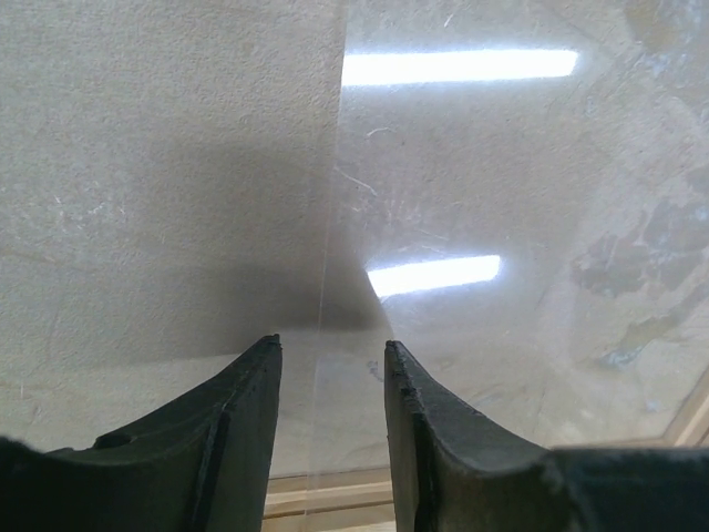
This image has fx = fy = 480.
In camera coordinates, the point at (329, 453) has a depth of 0.18 m.
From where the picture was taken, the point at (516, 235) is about 0.16 m away.
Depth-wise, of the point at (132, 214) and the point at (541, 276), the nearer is the point at (132, 214).
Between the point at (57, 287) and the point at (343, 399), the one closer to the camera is the point at (57, 287).
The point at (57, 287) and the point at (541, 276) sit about 0.15 m from each other.
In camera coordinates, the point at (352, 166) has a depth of 0.13 m.
